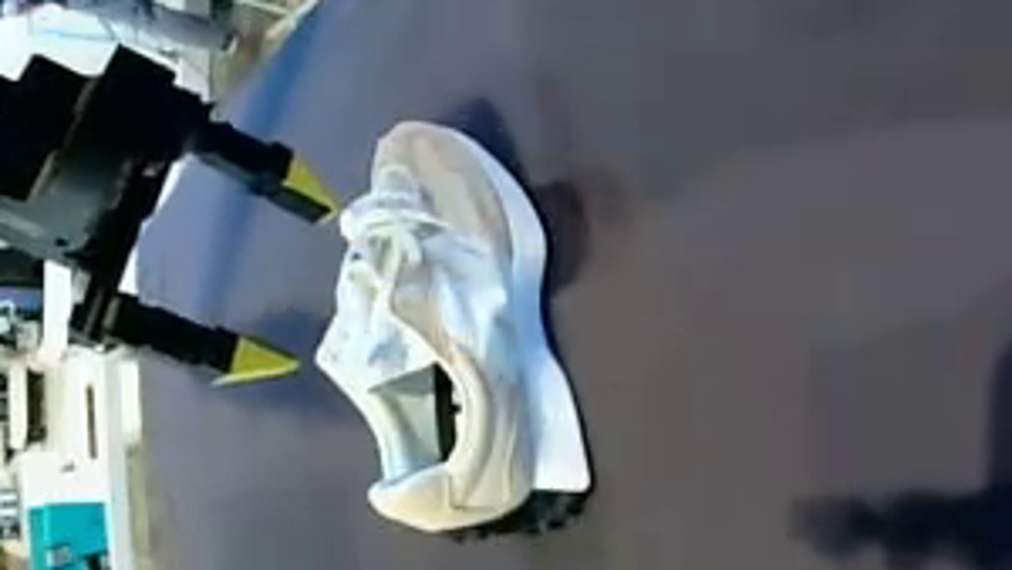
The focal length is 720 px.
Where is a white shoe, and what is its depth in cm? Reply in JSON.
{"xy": [440, 355], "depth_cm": 38.0}
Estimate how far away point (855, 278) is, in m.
0.284
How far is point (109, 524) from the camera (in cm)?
156.5
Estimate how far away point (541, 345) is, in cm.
42.7
